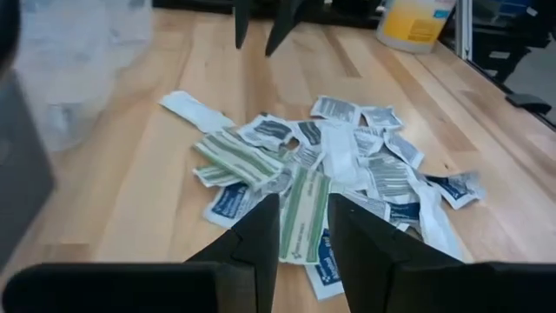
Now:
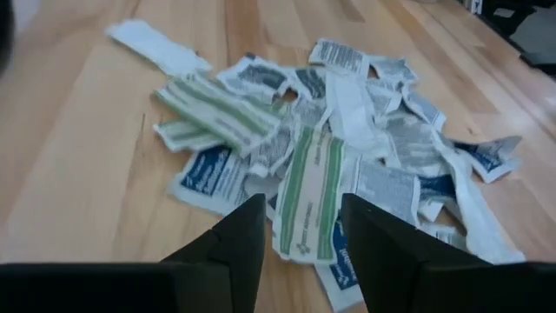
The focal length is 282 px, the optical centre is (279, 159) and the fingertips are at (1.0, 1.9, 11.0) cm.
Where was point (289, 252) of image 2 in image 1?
[286, 256]
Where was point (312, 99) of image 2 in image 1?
[310, 146]
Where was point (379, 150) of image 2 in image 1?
[360, 184]
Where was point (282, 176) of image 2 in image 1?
[283, 203]
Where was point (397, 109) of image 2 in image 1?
[379, 151]
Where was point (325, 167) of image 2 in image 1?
[315, 197]
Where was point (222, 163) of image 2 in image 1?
[241, 196]
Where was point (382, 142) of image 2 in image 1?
[364, 178]
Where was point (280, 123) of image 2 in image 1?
[283, 166]
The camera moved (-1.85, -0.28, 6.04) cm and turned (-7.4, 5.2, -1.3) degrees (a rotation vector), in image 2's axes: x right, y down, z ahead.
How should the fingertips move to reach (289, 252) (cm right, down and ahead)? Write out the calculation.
Same point in image 1: (286, 256)
Lens distortion: small
Without the rotation = (286, 256) rotated by (7.4, -5.2, 1.3) degrees = (259, 217)
Disparity in y = 217 − 252 = -35 px
Pixels from centre = 217 − 159 = 58 px
Depth = (focal length × move down − pixels from centre × move ahead) ÷ disparity = (282 × (-0.28) − 58 × 6.04) ÷ (-35) = (-78.96 − 350.32) ÷ (-35) = -429.28 ÷ (-35) = 12.3 cm
Right of the camera = (x − centre x) × depth ÷ focal length = (289 − 279) × 12.3 ÷ 282 = 0.4 cm
Down from the camera = (y − centre y) × depth ÷ focal length = (252 − 159) × 12.3 ÷ 282 = 4.1 cm
Offset = (right, down, depth) − fingertips = (0.4, 4.1, 12.3) − (1.0, 1.9, 11.0) = (-0.6, 2.2, 1.3) cm
Between the fingers? no
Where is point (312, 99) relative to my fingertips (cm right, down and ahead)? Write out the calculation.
Same point in image 1: (310, 146)
Lens distortion: small
Without the rotation = (310, 146) rotated by (7.4, -5.2, 1.3) degrees = (285, 110)
Disparity in x = 285 − 312 = -27 px
Pixels from centre = 285 − 279 = 6 px
Depth = (focal length × move right − pixels from centre × move ahead) ÷ disparity = (282 × (-1.85) − 6 × 6.04) ÷ (-27) = (-521.7 − 36.24) ÷ (-27) = -557.94 ÷ (-27) = 20.7 cm
Right of the camera = (x − centre x) × depth ÷ focal length = (312 − 279) × 20.7 ÷ 282 = 2.4 cm
Down from the camera = (y − centre y) × depth ÷ focal length = (99 − 159) × 20.7 ÷ 282 = -4.4 cm
Offset = (right, down, depth) − fingertips = (2.4, -4.4, 20.7) − (1.0, 1.9, 11.0) = (1.4, -6.3, 9.7) cm
Between the fingers? no
